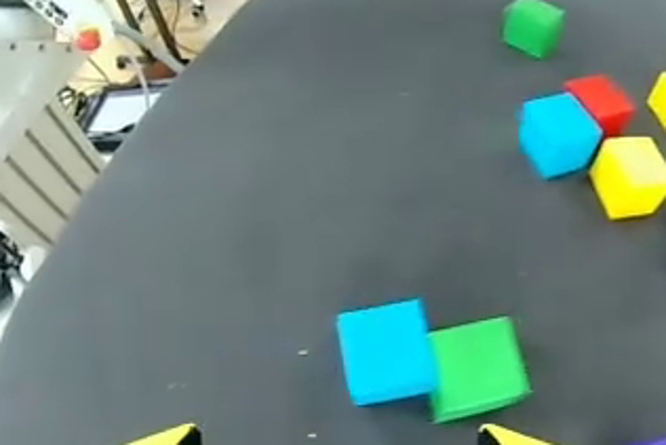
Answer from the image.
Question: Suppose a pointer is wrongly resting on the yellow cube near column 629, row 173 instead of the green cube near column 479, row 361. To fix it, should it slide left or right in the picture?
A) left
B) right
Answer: A

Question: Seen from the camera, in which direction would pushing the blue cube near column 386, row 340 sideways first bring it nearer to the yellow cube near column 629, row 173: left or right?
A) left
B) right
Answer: B

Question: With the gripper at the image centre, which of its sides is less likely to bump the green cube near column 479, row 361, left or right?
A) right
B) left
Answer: B

